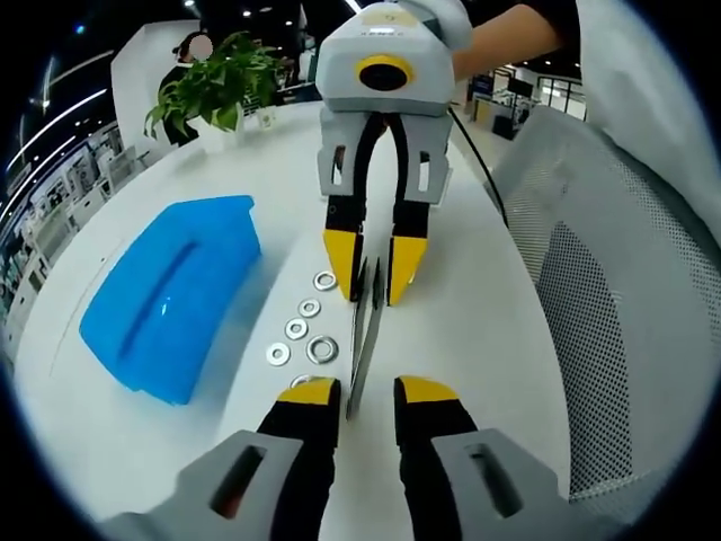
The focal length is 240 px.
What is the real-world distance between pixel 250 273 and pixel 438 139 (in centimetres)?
17.5

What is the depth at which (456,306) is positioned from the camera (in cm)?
15.8

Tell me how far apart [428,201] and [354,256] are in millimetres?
57

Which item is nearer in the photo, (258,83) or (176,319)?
(176,319)

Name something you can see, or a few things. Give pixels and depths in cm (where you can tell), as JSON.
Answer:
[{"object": "blue container", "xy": [158, 299]}, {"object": "washers", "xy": [290, 329], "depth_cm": 14.7}]

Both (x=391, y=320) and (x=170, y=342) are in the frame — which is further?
(x=391, y=320)

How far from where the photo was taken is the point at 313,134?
1.694ft

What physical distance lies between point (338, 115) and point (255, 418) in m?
0.190

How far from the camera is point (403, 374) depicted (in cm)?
12.6

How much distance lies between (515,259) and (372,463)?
0.199 metres

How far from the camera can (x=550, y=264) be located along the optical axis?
192mm

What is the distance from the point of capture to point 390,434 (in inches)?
3.98

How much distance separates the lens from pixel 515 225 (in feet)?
0.821

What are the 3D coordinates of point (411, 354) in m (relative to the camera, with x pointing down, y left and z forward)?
(0.049, -0.028, 0.134)

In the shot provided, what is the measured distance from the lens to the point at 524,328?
0.458 ft

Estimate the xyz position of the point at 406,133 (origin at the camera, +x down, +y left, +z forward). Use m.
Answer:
(-0.085, -0.026, 0.128)

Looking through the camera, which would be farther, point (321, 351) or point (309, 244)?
point (309, 244)

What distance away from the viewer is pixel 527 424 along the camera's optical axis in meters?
0.093
